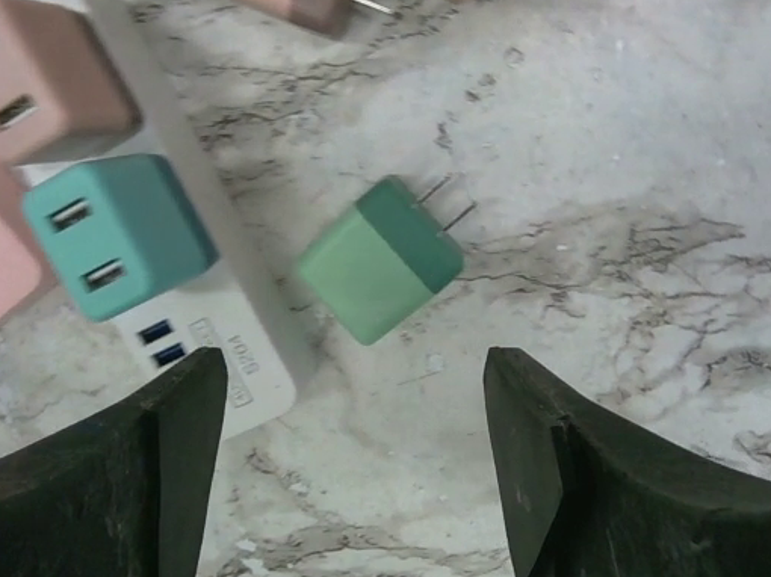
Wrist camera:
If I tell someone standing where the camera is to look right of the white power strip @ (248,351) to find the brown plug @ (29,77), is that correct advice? no
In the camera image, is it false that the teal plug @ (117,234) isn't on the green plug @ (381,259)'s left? yes
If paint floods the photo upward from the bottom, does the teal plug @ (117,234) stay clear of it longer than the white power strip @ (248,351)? yes
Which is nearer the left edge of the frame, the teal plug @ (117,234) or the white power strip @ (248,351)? the teal plug
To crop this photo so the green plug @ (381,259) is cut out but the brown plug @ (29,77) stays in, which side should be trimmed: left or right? right
